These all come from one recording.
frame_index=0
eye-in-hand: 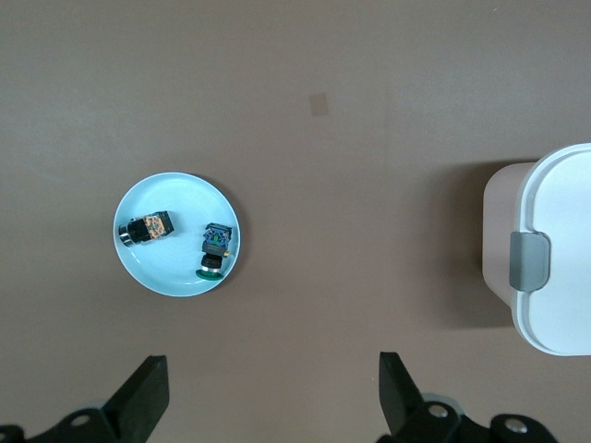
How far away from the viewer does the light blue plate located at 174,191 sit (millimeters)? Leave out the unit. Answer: 521
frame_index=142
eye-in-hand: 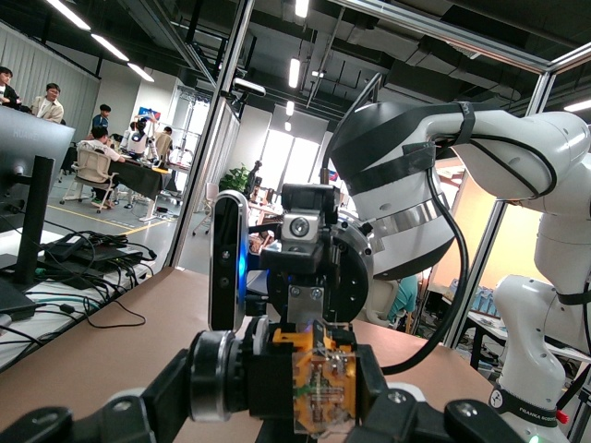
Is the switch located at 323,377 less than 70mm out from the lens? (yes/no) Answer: no
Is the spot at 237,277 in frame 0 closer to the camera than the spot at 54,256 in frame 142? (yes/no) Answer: yes
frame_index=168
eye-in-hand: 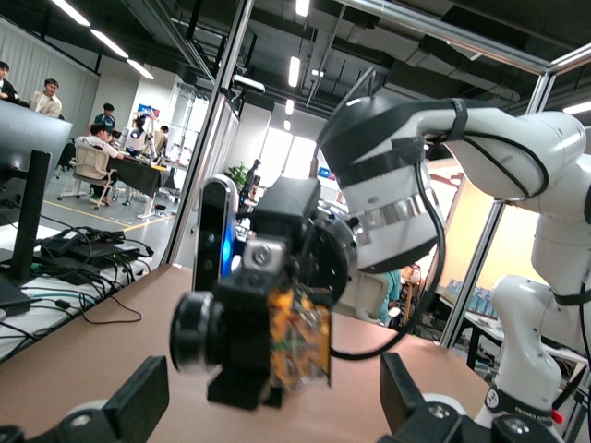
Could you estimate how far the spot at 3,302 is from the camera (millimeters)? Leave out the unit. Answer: 764
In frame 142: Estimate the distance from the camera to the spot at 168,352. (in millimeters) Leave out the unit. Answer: 820
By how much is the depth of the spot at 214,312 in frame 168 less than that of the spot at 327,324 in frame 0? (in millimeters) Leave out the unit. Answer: 372
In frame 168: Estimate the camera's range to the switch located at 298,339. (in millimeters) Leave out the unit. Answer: 188
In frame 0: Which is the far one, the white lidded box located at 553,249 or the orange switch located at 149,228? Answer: orange switch
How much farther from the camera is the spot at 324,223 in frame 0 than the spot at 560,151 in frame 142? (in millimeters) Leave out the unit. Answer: 113
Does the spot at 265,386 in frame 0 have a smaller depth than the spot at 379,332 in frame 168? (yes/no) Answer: yes
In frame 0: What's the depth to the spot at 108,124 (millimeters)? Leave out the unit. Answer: 507
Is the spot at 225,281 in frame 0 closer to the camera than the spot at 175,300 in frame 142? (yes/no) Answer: yes
